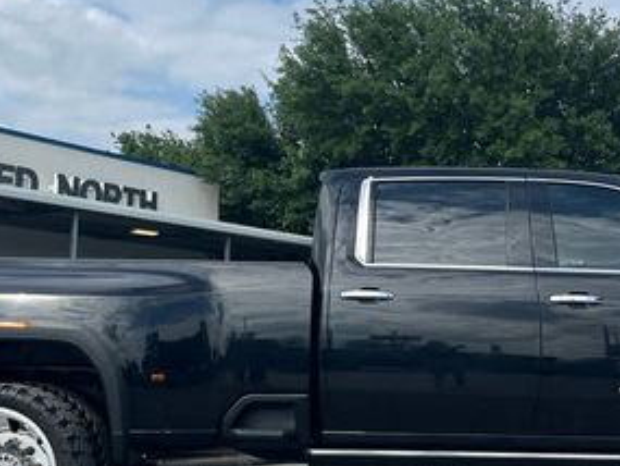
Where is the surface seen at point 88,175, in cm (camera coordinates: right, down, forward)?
(-445, -116, 2312)

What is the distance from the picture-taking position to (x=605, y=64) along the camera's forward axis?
27.0 m

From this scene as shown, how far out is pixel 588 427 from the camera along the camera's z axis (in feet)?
17.5

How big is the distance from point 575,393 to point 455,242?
99 cm

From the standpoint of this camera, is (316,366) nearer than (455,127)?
Yes

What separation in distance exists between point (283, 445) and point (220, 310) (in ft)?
2.38

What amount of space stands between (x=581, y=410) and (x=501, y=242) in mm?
950

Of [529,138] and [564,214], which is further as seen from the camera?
[529,138]

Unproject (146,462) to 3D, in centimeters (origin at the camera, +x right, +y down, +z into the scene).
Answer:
(-81, 116, 568)

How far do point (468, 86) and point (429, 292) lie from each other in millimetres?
21540

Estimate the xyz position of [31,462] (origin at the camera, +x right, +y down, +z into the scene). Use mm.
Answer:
(-1329, 1106, 5497)

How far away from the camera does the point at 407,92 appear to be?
27.0m

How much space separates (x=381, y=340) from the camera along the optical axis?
5446 millimetres

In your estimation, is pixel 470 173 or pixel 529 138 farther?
pixel 529 138

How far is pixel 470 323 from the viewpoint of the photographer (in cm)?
541

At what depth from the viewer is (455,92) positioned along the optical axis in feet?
86.1

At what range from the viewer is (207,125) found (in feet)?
100

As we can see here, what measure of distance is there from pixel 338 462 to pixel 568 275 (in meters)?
1.48

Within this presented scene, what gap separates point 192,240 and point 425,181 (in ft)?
54.8

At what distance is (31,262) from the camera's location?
18.7 feet

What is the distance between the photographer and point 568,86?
87.7 feet
